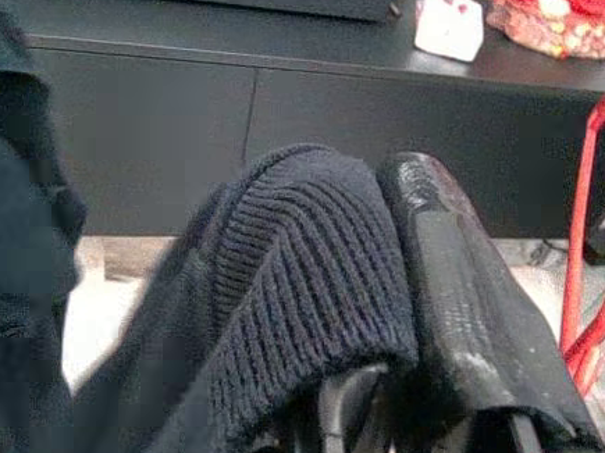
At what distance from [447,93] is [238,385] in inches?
33.83

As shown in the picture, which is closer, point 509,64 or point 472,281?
point 472,281

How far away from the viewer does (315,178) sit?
0.249ft

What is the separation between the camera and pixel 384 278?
6.1 centimetres

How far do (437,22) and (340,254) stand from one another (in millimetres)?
919

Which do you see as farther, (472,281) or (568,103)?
(568,103)

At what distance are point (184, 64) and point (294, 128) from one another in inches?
7.37

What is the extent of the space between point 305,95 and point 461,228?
29.96 inches

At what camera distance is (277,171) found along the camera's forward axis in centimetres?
8.2

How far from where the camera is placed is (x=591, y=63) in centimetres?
102.2

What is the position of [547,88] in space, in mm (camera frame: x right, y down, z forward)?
(390, -221, 899)

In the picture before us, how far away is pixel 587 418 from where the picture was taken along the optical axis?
0.068 m

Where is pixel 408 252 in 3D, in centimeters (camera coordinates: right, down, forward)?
(1.3, 0.3, 6.8)

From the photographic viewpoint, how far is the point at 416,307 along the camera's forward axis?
0.206 feet

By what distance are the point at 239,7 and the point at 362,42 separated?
19.7 centimetres

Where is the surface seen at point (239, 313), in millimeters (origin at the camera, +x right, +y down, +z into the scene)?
(-7, 10, 65)

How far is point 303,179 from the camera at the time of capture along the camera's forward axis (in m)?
0.076

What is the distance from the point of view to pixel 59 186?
1.118ft

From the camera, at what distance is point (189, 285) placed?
0.287 ft
